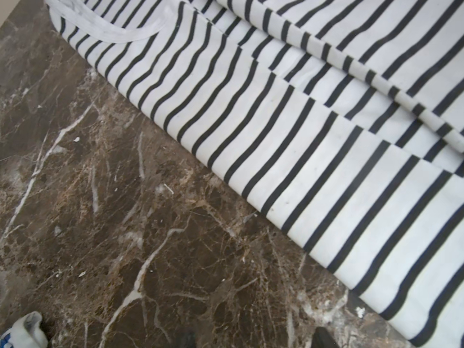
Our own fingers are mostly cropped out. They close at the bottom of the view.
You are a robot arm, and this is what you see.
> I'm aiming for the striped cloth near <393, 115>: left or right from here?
right
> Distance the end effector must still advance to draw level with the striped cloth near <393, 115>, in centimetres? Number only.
10.7
